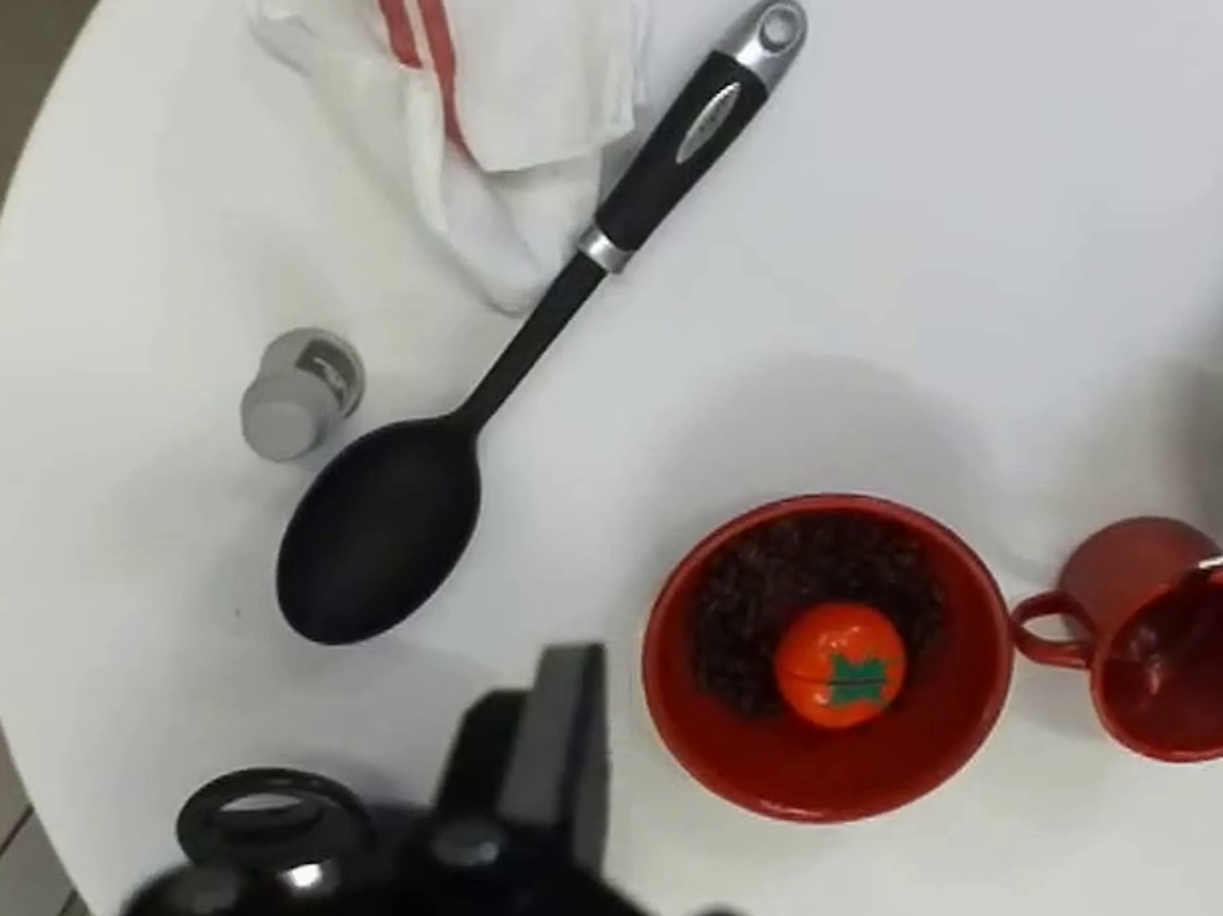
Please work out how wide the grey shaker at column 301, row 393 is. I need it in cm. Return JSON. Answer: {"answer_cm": 4}
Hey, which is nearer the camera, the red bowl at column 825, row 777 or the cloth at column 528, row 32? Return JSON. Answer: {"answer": "cloth"}
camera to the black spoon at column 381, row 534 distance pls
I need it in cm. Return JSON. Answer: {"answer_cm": 64}
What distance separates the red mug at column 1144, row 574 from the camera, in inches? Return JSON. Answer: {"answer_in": 26}
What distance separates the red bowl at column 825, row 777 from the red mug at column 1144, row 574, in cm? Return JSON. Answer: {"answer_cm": 17}
